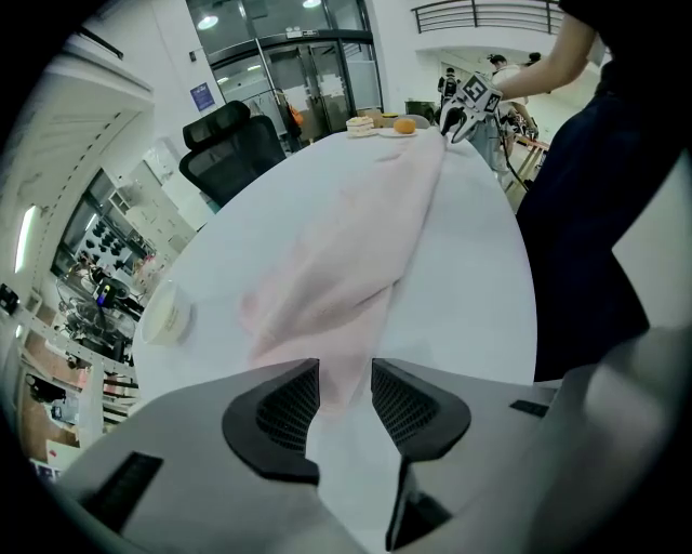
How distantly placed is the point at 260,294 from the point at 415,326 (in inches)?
7.02

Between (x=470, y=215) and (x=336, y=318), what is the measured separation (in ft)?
0.79

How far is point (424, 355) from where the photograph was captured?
4.79 inches

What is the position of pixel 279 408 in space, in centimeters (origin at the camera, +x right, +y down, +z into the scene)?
(-3.3, 6.5, 6.5)

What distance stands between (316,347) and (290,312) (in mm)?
43

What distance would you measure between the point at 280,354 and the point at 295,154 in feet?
2.42

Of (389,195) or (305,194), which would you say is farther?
(305,194)

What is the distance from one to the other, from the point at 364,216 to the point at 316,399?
21.0 centimetres

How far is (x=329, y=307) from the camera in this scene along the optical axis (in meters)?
0.15

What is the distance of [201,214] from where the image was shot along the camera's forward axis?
2.29m

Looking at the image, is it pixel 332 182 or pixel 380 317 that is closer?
pixel 380 317

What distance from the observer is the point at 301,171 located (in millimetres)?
408

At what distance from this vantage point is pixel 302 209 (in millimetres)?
279

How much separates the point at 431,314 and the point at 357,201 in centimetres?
19.8

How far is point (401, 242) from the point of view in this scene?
0.18m

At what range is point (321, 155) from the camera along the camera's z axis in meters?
0.47

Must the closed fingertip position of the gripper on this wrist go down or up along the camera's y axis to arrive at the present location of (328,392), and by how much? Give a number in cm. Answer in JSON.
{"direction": "down", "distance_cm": 3.9}

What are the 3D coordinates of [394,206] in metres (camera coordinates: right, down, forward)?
(0.071, -0.105, 0.223)

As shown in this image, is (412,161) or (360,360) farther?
(412,161)

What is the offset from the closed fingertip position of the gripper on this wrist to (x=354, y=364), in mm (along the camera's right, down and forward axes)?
(-1, 18, 16)

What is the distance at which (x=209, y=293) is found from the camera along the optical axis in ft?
0.69

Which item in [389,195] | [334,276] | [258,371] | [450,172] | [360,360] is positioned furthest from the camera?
[450,172]

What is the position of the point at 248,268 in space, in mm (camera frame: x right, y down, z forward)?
(-145, -13, 220)

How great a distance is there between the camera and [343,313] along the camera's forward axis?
15.3cm

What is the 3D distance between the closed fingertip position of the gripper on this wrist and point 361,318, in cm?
4.0

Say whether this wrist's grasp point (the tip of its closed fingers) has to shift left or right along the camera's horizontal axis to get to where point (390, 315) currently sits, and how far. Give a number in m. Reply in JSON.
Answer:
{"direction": "right", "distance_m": 0.033}

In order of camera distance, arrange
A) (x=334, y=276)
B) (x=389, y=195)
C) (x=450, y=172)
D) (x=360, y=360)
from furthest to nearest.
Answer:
(x=450, y=172), (x=389, y=195), (x=334, y=276), (x=360, y=360)
